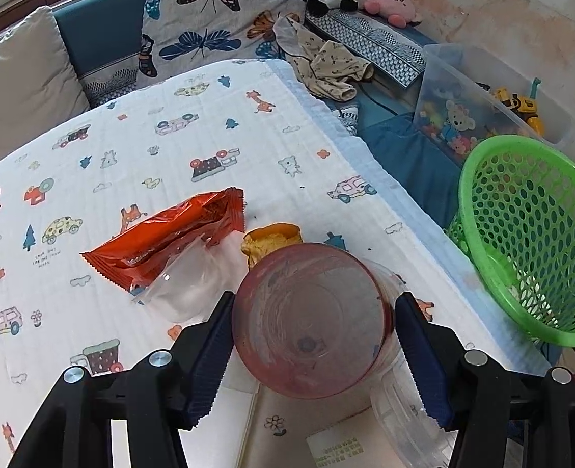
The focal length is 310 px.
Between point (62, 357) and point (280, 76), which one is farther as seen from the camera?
point (280, 76)

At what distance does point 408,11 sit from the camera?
0.836 m

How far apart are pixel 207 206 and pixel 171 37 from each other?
2.997 feet

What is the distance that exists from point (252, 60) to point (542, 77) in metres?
0.838

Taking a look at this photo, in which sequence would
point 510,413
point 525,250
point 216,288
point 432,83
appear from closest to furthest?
1. point 510,413
2. point 216,288
3. point 525,250
4. point 432,83

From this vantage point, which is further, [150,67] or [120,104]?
[150,67]

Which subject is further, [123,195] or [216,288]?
[123,195]

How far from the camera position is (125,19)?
2.451 ft

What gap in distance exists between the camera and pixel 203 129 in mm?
335

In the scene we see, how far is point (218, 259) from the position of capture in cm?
25.0

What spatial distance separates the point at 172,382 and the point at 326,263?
6.7cm

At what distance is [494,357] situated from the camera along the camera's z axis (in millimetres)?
208

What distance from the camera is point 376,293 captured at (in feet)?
0.345

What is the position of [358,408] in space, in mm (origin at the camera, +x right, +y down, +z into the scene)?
(47, 123, 191)

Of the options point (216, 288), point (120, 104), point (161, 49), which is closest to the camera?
point (216, 288)

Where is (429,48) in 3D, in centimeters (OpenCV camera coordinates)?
(36.8, -49.0, 66.2)

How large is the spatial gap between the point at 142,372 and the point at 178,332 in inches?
6.04

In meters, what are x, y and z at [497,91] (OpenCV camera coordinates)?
(0.524, -0.358, 0.601)

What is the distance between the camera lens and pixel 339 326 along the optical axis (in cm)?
10.5

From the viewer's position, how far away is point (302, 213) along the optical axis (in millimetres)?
279

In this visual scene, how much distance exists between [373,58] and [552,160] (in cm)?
75.6

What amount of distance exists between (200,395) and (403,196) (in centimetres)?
27.3

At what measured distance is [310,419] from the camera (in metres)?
0.187
